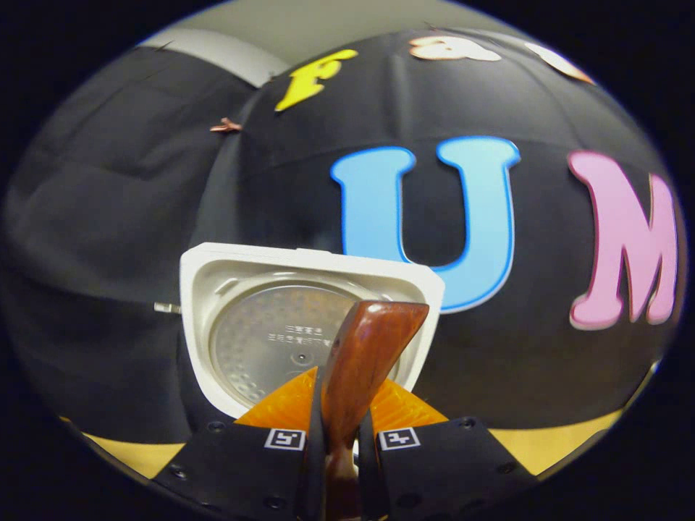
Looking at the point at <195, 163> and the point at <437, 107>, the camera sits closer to the point at <437, 107>.
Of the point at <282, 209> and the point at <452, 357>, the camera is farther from the point at <282, 209>.
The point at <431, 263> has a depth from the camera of 33.0 cm.
